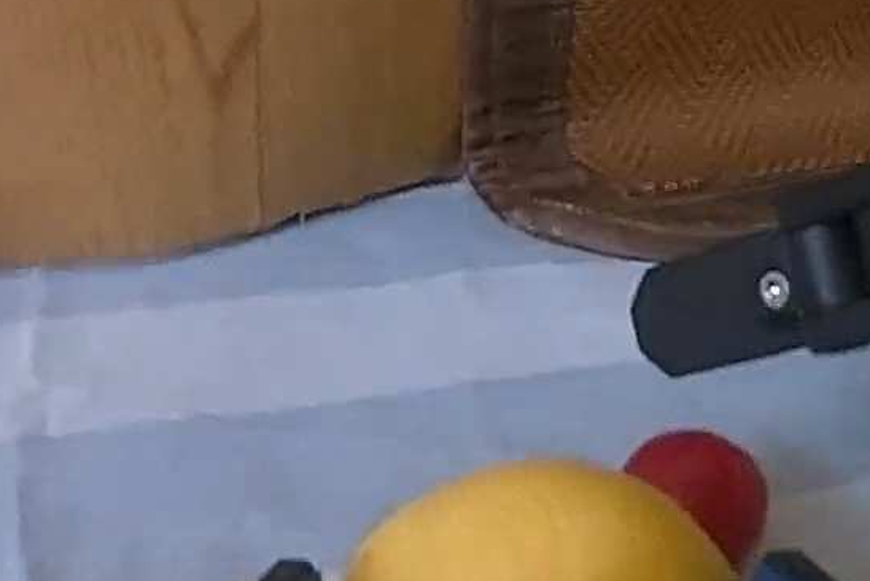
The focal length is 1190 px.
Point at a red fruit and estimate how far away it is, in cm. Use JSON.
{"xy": [697, 465], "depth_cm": 22.4}
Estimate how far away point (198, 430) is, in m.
0.265
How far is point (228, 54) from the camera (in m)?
0.330
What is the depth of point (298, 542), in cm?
23.4
